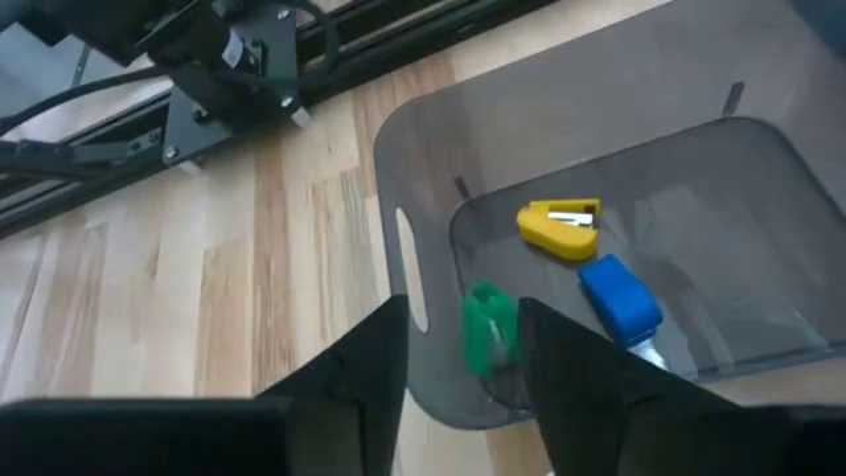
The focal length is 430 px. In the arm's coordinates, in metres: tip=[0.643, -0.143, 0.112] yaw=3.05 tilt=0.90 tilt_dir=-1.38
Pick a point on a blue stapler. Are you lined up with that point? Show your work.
Blue stapler: pixel (619, 294)
Going straight down, the gripper lands at: (525, 384)
Offset right in the picture ≈ 0.045 m
Offset up in the picture ≈ 0.030 m
Picture right, in the arm's axes = (cos(yaw), sin(yaw)) = (cos(3.05), sin(3.05)) = (-0.996, 0.091)
Picture up, in the arm's axes = (-sin(yaw), cos(yaw)) = (-0.091, -0.996)
Move = offset right × picture right + offset up × picture up = 0.045 × (-0.996, 0.091) + 0.030 × (-0.091, -0.996) = (-0.048, -0.026) m
Goal = tip + move = (0.643, -0.143) + (-0.048, -0.026) = (0.595, -0.169) m
Length of the move = √((-0.048)² + (-0.026)²) = 0.055 m
Lined up (within 0.02 m)? 0.055 ≥ 0.02, so no
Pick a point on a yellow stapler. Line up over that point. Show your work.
Yellow stapler: pixel (559, 228)
Going straight down, the gripper lands at: (525, 384)
Offset right in the picture ≈ 0.027 m
Offset up in the picture ≈ 0.067 m
Picture right, in the arm's axes = (cos(yaw), sin(yaw)) = (cos(3.05), sin(3.05)) = (-0.996, 0.091)
Picture up, in the arm's axes = (-sin(yaw), cos(yaw)) = (-0.091, -0.996)
Move = offset right × picture right + offset up × picture up = 0.027 × (-0.996, 0.091) + 0.067 × (-0.091, -0.996) = (-0.033, -0.064) m
Goal = tip + move = (0.643, -0.143) + (-0.033, -0.064) = (0.610, -0.207) m
Length of the move = √((-0.033)² + (-0.064)²) = 0.072 m
Lined up already (within 0.02 m)? 0.072 ≥ 0.02, so no
